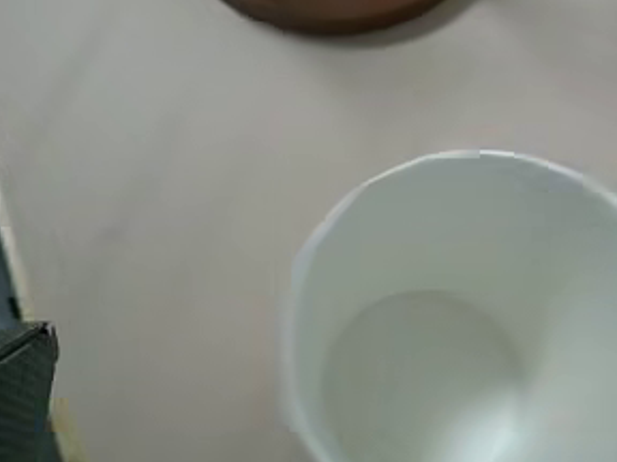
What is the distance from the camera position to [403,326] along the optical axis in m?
0.23

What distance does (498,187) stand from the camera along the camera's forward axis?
17.8cm

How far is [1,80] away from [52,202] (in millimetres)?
43

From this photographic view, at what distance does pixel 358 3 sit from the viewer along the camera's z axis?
0.25 meters

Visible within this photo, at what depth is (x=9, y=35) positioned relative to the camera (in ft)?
0.84

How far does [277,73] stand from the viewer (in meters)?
0.26

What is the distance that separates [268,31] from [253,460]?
12.8 centimetres

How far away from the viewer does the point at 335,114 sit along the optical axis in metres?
0.25

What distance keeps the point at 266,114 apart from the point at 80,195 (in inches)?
2.35

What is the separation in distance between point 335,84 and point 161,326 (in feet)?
0.29

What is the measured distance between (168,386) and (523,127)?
12.7 cm

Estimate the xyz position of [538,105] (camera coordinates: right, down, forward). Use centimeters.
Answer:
(6.8, -3.7, 25.5)

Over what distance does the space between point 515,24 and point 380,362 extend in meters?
0.11

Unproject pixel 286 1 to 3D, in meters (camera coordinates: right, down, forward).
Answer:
(-0.007, -0.068, 0.254)

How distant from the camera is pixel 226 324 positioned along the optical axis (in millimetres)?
234

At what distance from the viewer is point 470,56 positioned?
259 mm

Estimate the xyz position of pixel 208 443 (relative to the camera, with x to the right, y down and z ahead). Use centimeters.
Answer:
(-2.7, 5.8, 22.5)

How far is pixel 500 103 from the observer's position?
25.5 cm
